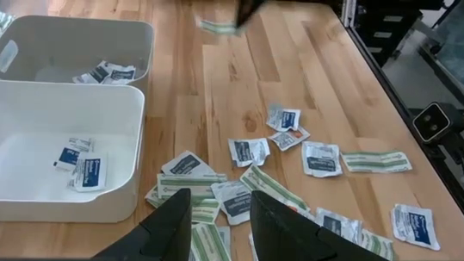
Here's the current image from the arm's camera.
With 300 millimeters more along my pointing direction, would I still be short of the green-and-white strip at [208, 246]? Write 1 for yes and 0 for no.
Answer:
0
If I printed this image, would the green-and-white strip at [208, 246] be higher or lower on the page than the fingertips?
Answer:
The green-and-white strip at [208, 246] is lower in the image.
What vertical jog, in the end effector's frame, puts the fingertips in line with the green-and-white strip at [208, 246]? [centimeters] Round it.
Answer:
It's 13 centimeters down.
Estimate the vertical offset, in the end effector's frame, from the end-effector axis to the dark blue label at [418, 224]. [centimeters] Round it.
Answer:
Move 13 centimeters down.
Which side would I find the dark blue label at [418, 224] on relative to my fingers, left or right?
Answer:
Easy: right.
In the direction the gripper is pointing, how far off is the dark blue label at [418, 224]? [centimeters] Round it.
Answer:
I'd say 18 centimeters.
